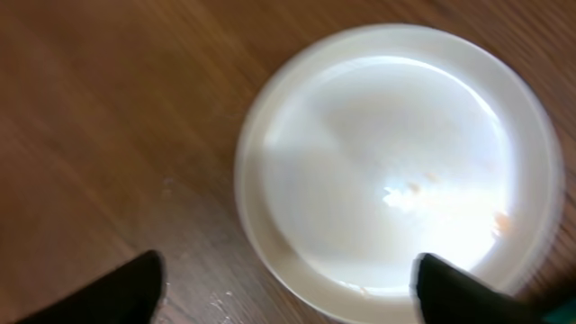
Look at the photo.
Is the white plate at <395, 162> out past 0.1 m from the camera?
yes
